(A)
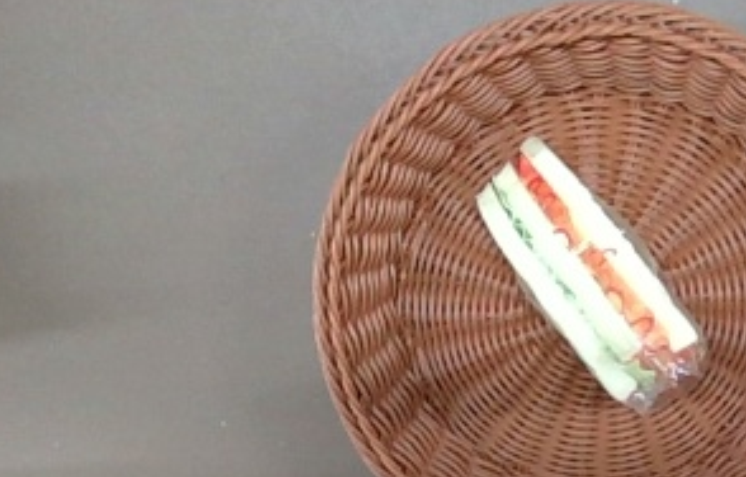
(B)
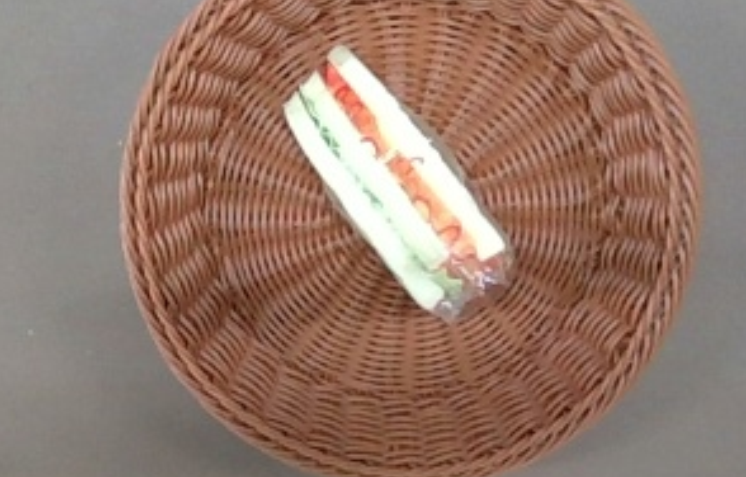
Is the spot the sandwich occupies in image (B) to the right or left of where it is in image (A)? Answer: Left
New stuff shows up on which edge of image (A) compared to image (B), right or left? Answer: Left
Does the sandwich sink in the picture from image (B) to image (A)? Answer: Yes
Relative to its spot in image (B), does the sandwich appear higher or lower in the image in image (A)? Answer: Lower
